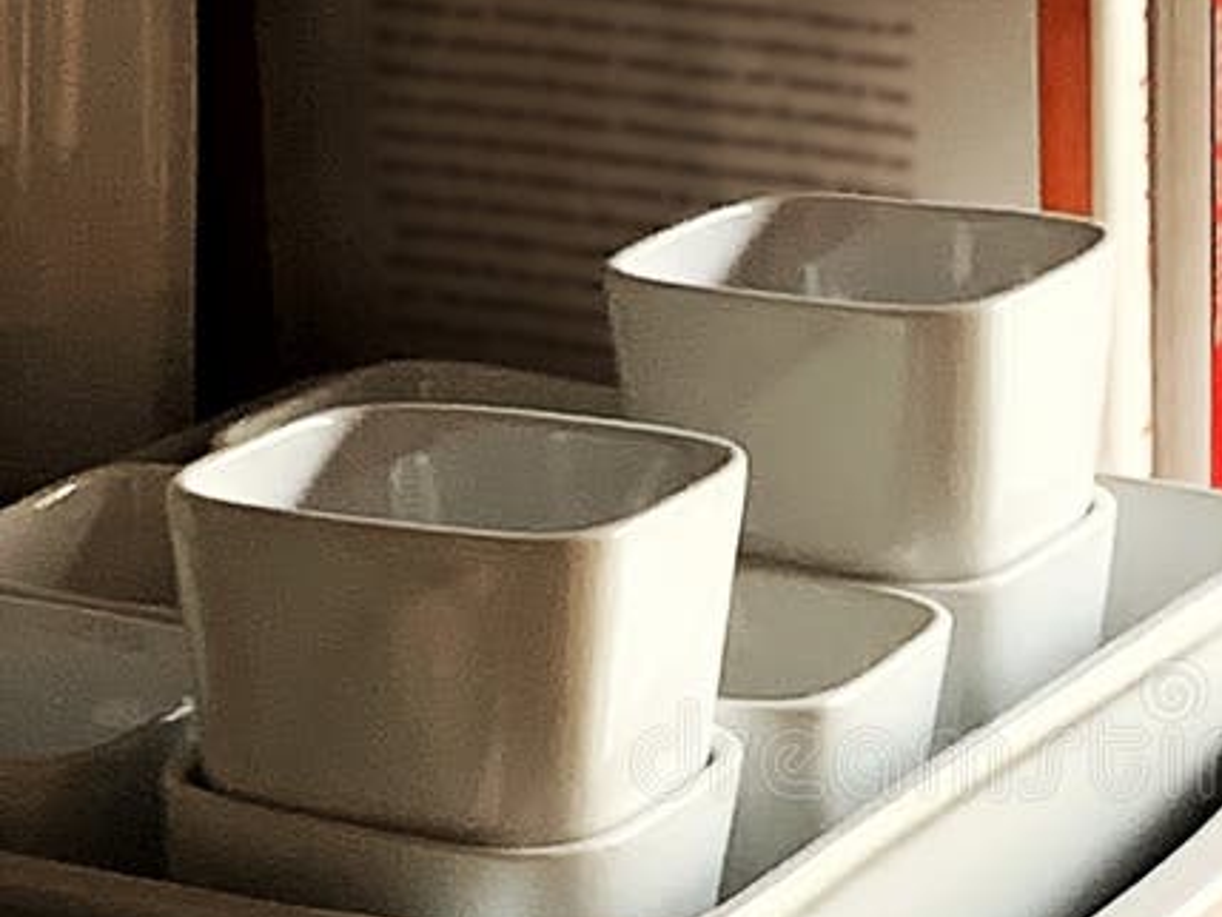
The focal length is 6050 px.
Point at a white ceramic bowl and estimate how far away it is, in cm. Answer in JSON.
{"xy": [454, 872], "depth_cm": 100.6}
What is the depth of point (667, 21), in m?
1.248
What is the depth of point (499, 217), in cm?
128.6
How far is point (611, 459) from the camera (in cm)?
105.0
